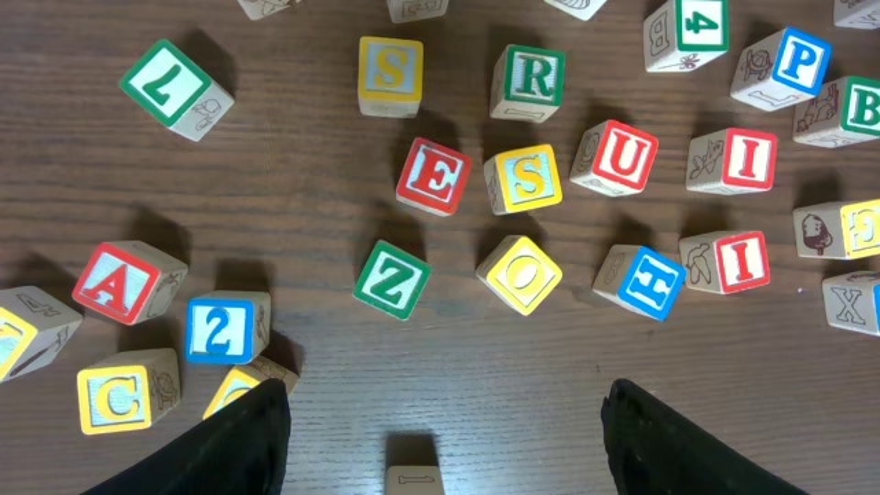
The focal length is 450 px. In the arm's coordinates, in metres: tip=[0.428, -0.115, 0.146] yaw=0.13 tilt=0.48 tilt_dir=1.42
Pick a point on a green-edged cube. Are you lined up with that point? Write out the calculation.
Green-edged cube: pixel (395, 274)
Going straight down, the gripper lands at: (405, 318)
Offset right in the image ≈ -0.005 m
Offset up in the image ≈ 0.022 m
Image right, in the arm's axes = (cos(yaw), sin(yaw)) = (cos(0.13), sin(0.13)) = (0.992, 0.130)
Image up, in the arm's axes = (-sin(yaw), cos(yaw)) = (-0.130, 0.992)
Move = offset right · image right + offset up · image up = -0.005 · (0.992, 0.130) + 0.022 · (-0.130, 0.992) = (-0.008, 0.021) m
New position = tip + move = (0.428, -0.115) + (-0.008, 0.021) = (0.420, -0.094) m
Distance to move = √((-0.008)² + 0.021²) = 0.022 m
Lined up (within 0.02 m)? 0.022 ≥ 0.02, so no
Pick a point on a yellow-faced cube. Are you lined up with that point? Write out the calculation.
Yellow-faced cube: pixel (520, 274)
Going straight down, the gripper lands at: (405, 318)
Offset right in the image ≈ 0.056 m
Offset up in the image ≈ 0.022 m
Image right, in the arm's axes = (cos(yaw), sin(yaw)) = (cos(0.13), sin(0.13)) = (0.992, 0.130)
Image up, in the arm's axes = (-sin(yaw), cos(yaw)) = (-0.130, 0.992)
Move = offset right · image right + offset up · image up = 0.056 · (0.992, 0.130) + 0.022 · (-0.130, 0.992) = (0.053, 0.029) m
New position = tip + move = (0.428, -0.115) + (0.053, 0.029) = (0.481, -0.086) m
Distance to move = √(0.053² + 0.029²) = 0.060 m
Lined up (within 0.02 m)? 0.060 ≥ 0.02, so no
